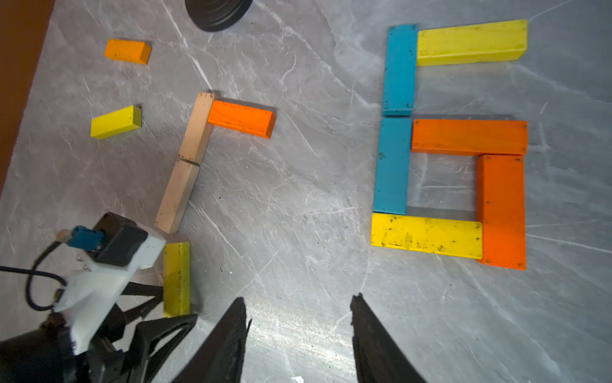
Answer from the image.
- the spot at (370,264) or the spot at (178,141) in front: spot at (370,264)
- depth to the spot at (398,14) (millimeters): 248
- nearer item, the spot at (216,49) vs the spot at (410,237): spot at (410,237)
